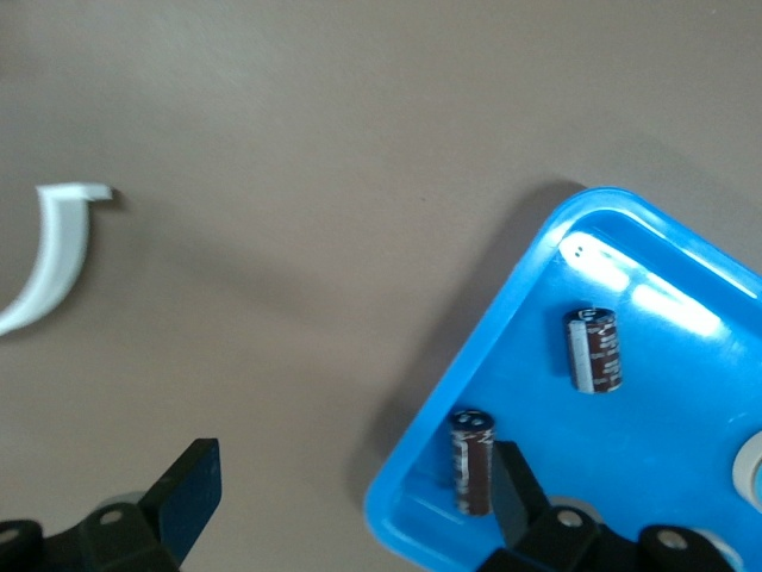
The dark brown cylindrical electrolytic capacitor at (472,426): left or right of the hand? Answer in JSON.
=> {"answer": "right"}
In the photo, does the white curved bracket appear to the left of the hand? Answer in JSON.
=> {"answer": true}
Robot, how far forward along the tool axis is the white curved bracket from your fingertips, in inches? Answer in JSON.
=> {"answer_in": 4.3}
In the gripper's frame of reference, is the white curved bracket up or down from the jaws' axis, and how much, in inches? Answer in JSON. Use signs: + is down.
=> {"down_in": -3.6}
